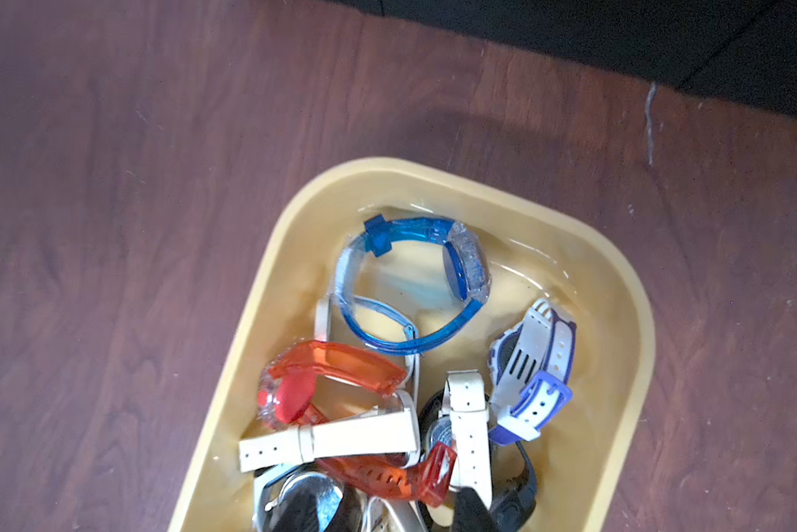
Jaw opening for the watch near column 440, row 230? Roughly is fine. Reply in plain English. -> The breadth of the watch near column 440, row 230 is about 77 mm.
Depth of the watch near column 440, row 230 from the viewer? Roughly is fine. Reply in plain English. -> Measured from the camera, the watch near column 440, row 230 is 206 mm away.
How far into the scene is the storage box near column 549, row 257, counting from the camera? Roughly is fine. Reply in plain English. -> Measured from the camera, the storage box near column 549, row 257 is 196 mm away.
